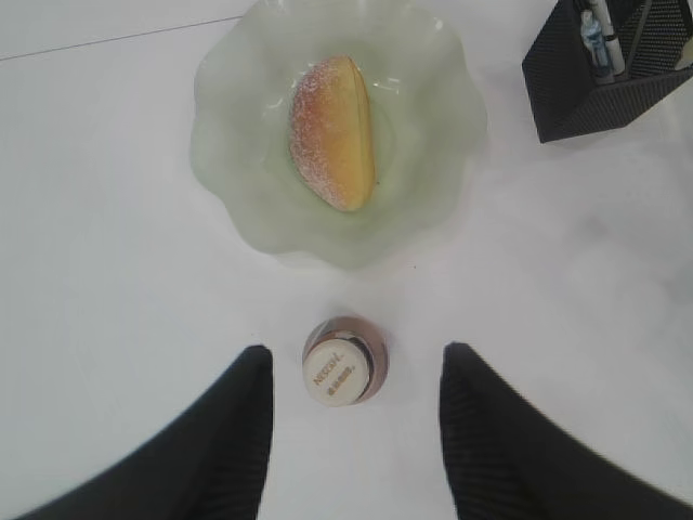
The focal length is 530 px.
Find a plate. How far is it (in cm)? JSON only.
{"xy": [427, 103], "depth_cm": 42.8}
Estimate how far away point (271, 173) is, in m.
0.436
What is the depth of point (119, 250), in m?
0.447
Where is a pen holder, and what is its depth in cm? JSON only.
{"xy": [571, 105], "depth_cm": 37.1}
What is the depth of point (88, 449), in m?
0.425
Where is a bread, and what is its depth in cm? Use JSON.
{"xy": [330, 145], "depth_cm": 38.2}
